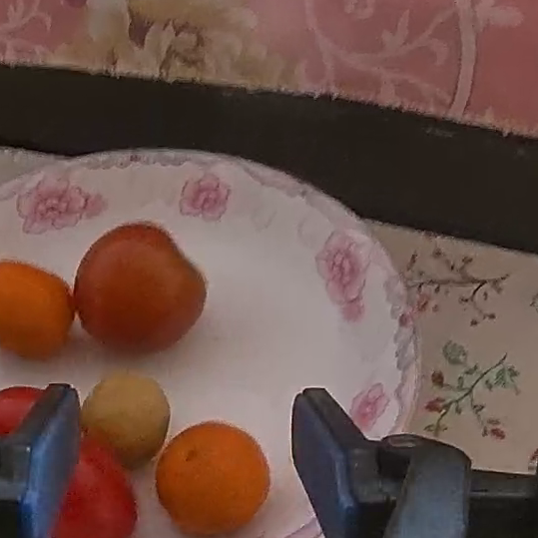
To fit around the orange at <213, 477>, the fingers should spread 0.031 m.
